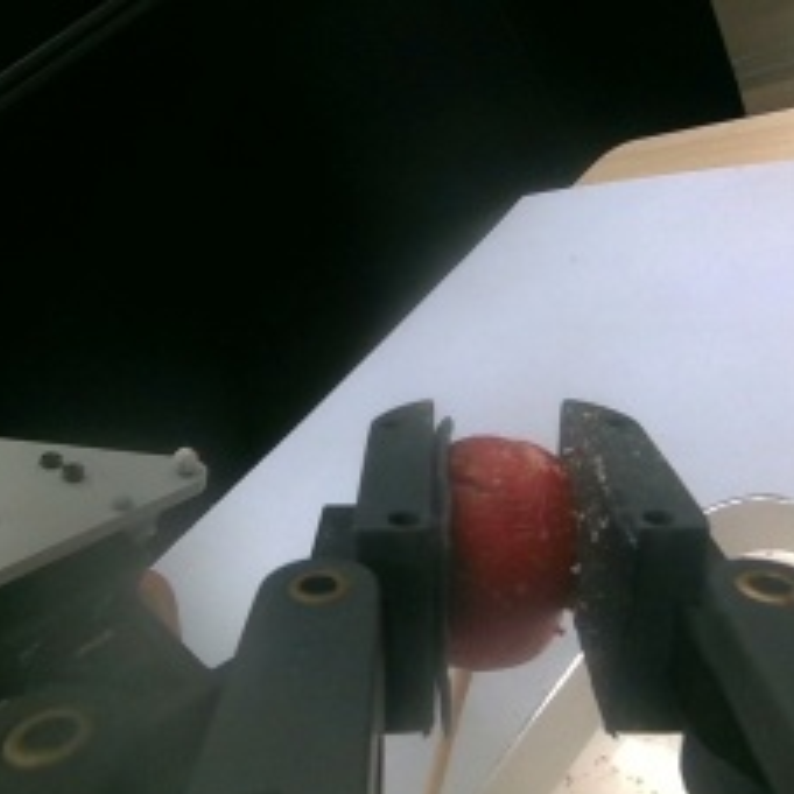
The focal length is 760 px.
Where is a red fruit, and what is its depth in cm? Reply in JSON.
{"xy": [508, 480], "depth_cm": 9.0}
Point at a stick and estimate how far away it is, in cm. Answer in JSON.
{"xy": [438, 771], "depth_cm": 24.3}
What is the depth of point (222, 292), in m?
1.067
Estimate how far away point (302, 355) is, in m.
1.122
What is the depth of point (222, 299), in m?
1.069
